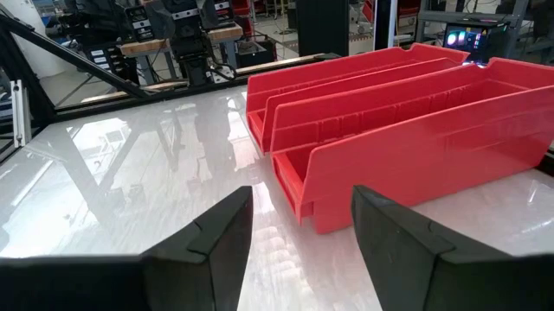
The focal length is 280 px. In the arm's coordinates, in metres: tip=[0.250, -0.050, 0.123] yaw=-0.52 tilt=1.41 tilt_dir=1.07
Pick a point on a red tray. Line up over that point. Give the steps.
Red tray: at (421, 136)
Going straight down, the gripper lands: below the picture
Offset right in the picture ≈ 0.107 m
Offset up in the picture ≈ 0.127 m
Picture right, in the arm's axes = (cos(yaw), sin(yaw)) = (cos(-0.52), sin(-0.52)) = (0.868, -0.497)
Picture up, in the arm's axes = (-sin(yaw), cos(yaw)) = (0.497, 0.868)
Move = offset right × picture right + offset up × picture up = 0.107 × (0.868, -0.497) + 0.127 × (0.497, 0.868) = (0.156, 0.057) m
Goal = tip + move = (0.250, -0.050) + (0.156, 0.057) = (0.406, 0.007) m
Distance to move = √(0.156² + 0.057²) = 0.166 m
Lined up to begin with (within 0.02 m)? 0.166 ≥ 0.02, so no
